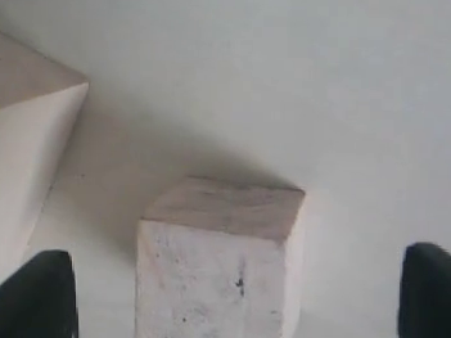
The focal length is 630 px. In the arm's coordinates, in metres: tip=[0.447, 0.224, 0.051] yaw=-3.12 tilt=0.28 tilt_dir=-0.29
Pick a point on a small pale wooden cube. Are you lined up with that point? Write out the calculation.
Small pale wooden cube: at (220, 244)
Spot straight below the gripper: (275, 213)
Error right in the picture ≈ -0.012 m
Error up in the picture ≈ -0.006 m
Picture right, in the arm's axes = (cos(yaw), sin(yaw)) = (cos(-3.12), sin(-3.12)) = (-1.000, -0.022)
Picture up, in the arm's axes = (-sin(yaw), cos(yaw)) = (0.022, -1.000)
Move = error right * picture right + error up * picture up = -0.012 * (-1.000, -0.022) + (-0.006) * (0.022, -1.000) = (0.012, 0.006) m
Target = tip + move = (0.447, 0.224) + (0.012, 0.006) = (0.459, 0.230) m
Length of the move = sqrt(0.012^2 + 0.006^2) = 0.013 m
Lined up (within 0.02 m)? 0.013 < 0.02, so yes
